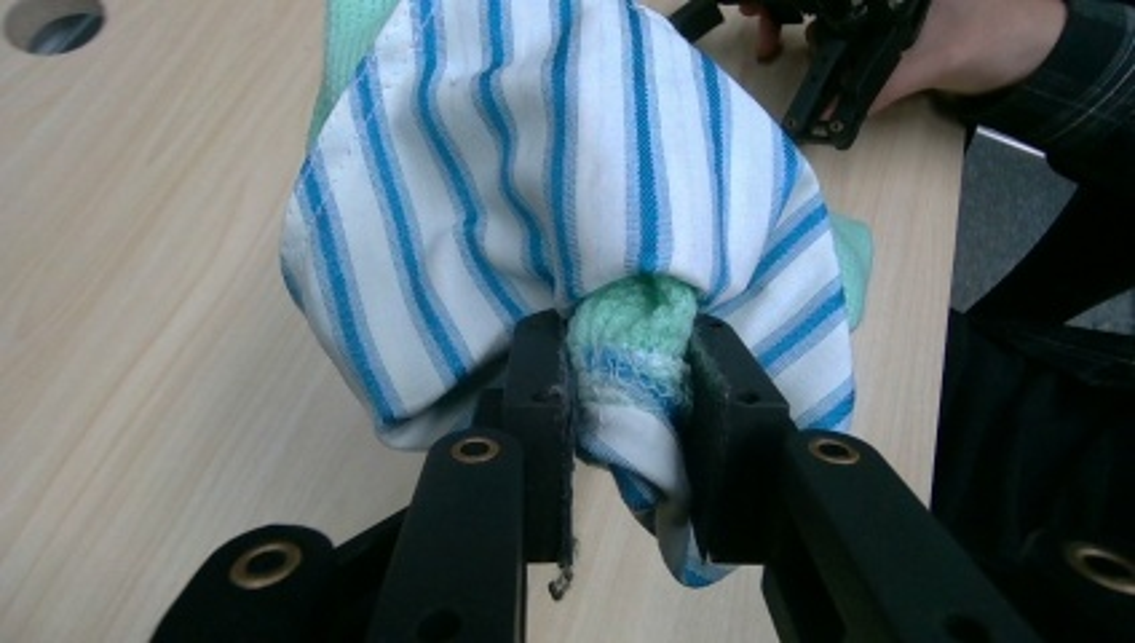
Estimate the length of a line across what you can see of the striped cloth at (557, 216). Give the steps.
Physical size ≈ 9.5 cm
Endpoints: (286, 229), (823, 205)
Apparent size = √((823 - 286)² + (229 - 205)²) = 538 px
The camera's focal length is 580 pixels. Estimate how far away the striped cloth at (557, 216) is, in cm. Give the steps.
Distance = focal length × physical size / apparent size = 580 × 9.5 / 538 = 10.2 cm
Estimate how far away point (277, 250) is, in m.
0.28
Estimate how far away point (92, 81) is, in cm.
30.6
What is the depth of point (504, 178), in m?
0.10
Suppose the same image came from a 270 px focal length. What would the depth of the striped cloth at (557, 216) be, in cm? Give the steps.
Distance = focal length × physical size / apparent size = 270 × 9.5 / 538 = 4.8 cm
